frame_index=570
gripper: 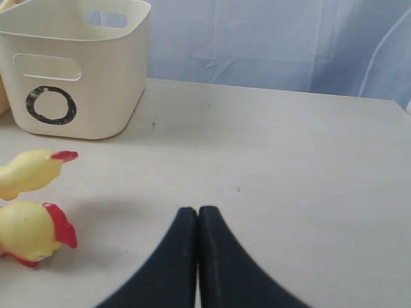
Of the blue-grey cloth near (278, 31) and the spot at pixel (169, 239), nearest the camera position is the spot at pixel (169, 239).
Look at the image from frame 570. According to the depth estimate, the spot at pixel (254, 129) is 0.55 meters from the camera.
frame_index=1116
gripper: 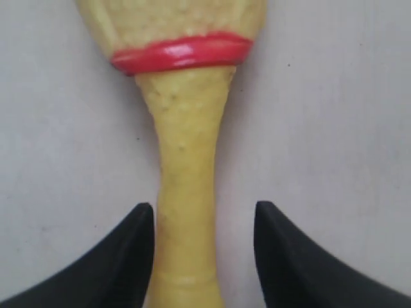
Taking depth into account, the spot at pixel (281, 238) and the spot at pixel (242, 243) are 0.09 meters apart.
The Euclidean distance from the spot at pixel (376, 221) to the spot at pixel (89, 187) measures 0.15 meters.
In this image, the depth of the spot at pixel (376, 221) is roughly 0.17 meters.
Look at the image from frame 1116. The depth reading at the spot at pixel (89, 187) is 0.16 meters.
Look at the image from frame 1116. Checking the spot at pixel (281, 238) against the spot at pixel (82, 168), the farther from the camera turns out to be the spot at pixel (82, 168).
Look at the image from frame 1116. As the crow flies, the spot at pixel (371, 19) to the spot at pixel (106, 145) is 0.15 meters.
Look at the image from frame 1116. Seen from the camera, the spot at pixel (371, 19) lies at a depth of 0.16 meters.
